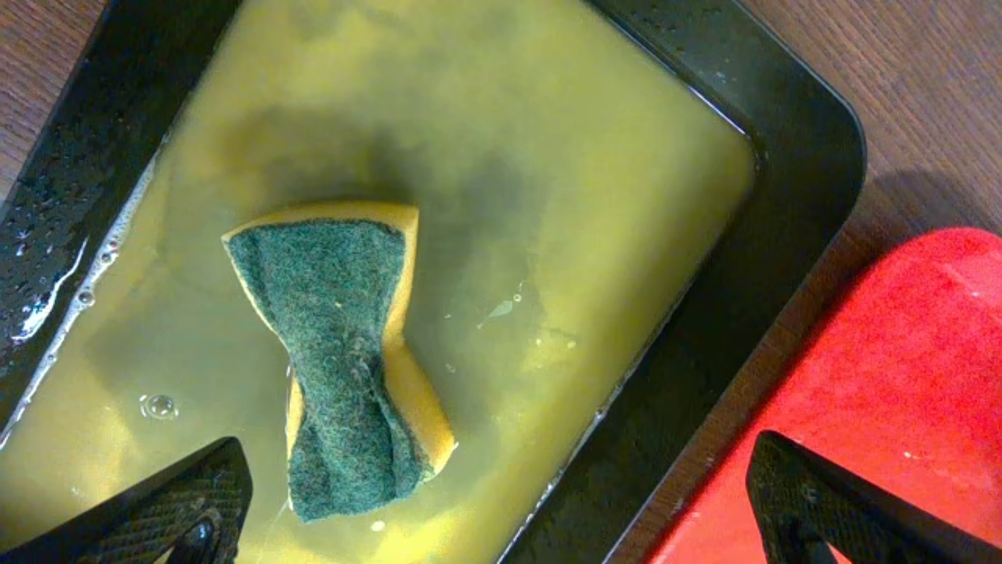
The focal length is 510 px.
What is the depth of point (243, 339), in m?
0.168
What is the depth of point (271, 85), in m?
0.153
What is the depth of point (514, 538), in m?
0.205
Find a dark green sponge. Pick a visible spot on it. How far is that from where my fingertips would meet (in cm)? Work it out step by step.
Where the fingertips would meet: pixel (499, 463), depth ≈ 9.5 cm
Dark green sponge: pixel (318, 267), depth ≈ 13.9 cm
Forward = object depth − fingertip depth = 13.9 − 9.5 = 4.4 cm
Right of the fingertips ≈ -5.0 cm
Down from the fingertips ≈ -3.8 cm
Distance = √(forward² + right² + down²) = √(4.4² + (-5.0)² + (-3.8)²) = 7.7 cm
